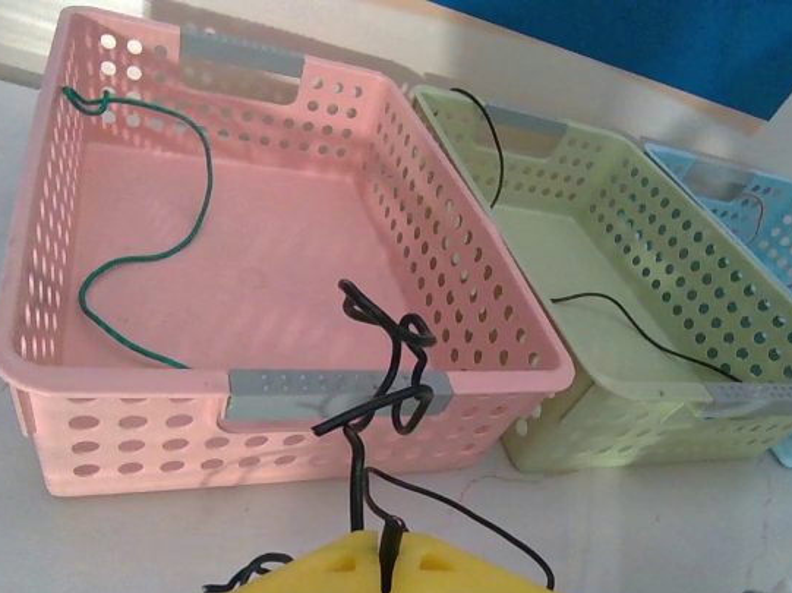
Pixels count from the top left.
Prompt: Planning a pinch grasp: is the pink basket near column 338, row 189 narrower than the 100 mm finger gap? (yes/no)
Response: no

Prompt: Say which is more distant from the camera: the blue basket near column 791, row 230 or the pink basket near column 338, row 189.
Response: the blue basket

Prompt: Need depth of the pale green basket near column 589, row 215 from the camera.
Response: 520 mm

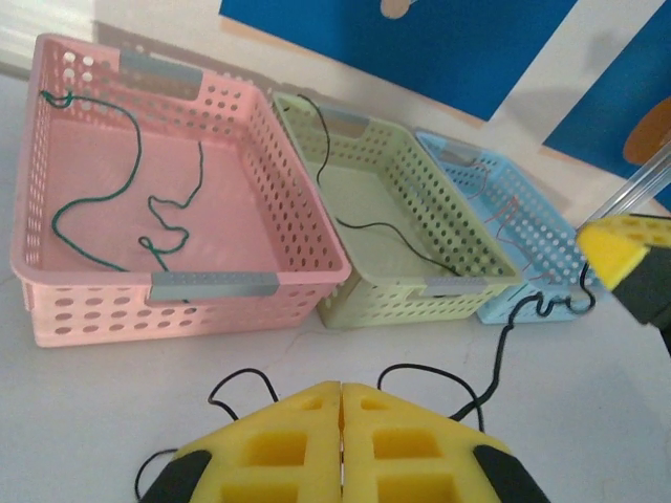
Prompt: Say which is more distant from the camera: the blue basket near column 537, row 238 or the pink basket near column 262, row 256.
Response: the blue basket

Prompt: Need depth of the green basket near column 379, row 177 from the camera.
Response: 618 mm

